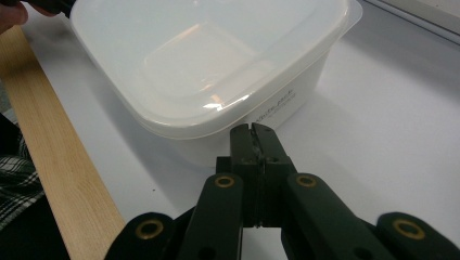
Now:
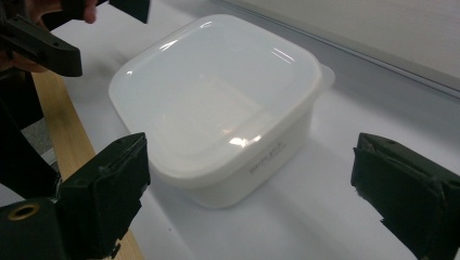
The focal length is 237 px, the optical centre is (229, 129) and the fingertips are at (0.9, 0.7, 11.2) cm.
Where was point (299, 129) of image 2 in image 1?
[311, 78]
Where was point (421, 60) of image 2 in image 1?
[446, 7]
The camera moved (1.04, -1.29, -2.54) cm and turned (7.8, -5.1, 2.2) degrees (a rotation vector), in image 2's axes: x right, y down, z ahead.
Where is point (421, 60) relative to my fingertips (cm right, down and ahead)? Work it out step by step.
Match in image 1: (446, 7)
Lens distortion: small
With the camera's turn undone = (446, 7) rotated by (-7.8, 5.1, -2.2) degrees = (468, 28)
Shift in x = 468 - 421 = 47 px
Pixels from centre = 468 - 229 = 239 px
Depth = (focal length * move right - pixels from centre * move ahead) / shift = (237 * 1.04 - 239 * (-2.54)) / 47 = (246.48 - (-607.06)) / 47 = 853.54 / 47 = 18.2 cm
Right of the camera: about 14.9 cm
Down from the camera: about -5.4 cm
From the fingertips = (right, down, depth) - fingertips = (14.9, -5.4, 18.2) - (0.9, 0.7, 11.2) = (14.0, -6.1, 7.0) cm
Would closing now pinch that exact spot? no
